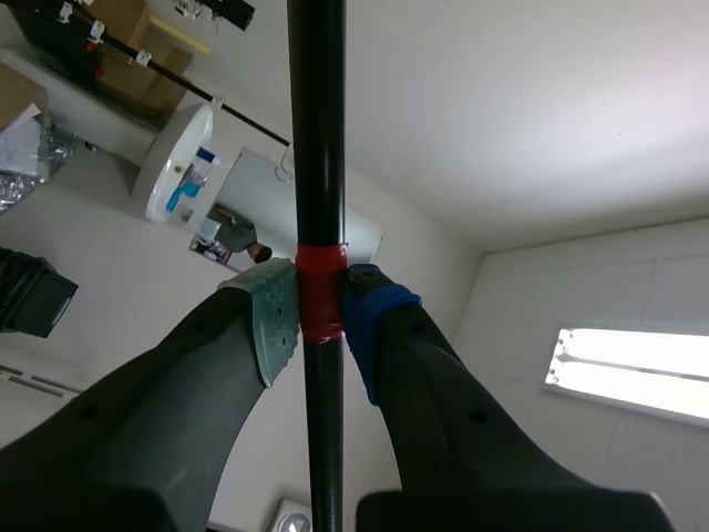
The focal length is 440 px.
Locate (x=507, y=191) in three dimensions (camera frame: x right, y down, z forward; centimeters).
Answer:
(69.8, -34.5, 206.3)

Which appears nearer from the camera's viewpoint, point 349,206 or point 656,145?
point 656,145

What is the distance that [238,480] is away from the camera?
2.24 metres

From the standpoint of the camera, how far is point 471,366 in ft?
8.12

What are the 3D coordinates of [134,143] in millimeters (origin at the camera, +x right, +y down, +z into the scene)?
(-986, -522, 1868)

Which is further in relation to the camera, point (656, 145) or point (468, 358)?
point (468, 358)

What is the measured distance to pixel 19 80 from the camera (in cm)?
152.9

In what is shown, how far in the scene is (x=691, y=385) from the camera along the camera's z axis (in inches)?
54.54

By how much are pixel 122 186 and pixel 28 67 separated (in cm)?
61.1

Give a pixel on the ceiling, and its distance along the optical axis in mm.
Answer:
(532, 100), 1480 mm

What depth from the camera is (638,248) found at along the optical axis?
71.98 inches

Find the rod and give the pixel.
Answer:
(316, 166)

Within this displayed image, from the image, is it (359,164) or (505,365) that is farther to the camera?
(359,164)

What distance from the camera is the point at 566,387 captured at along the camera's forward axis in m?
1.81

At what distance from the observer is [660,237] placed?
1.76 meters

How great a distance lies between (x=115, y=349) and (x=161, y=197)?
2.469ft

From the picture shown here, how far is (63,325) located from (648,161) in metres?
2.49

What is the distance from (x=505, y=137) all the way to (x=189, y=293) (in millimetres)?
1657

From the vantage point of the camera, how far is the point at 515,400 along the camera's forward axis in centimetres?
205.3
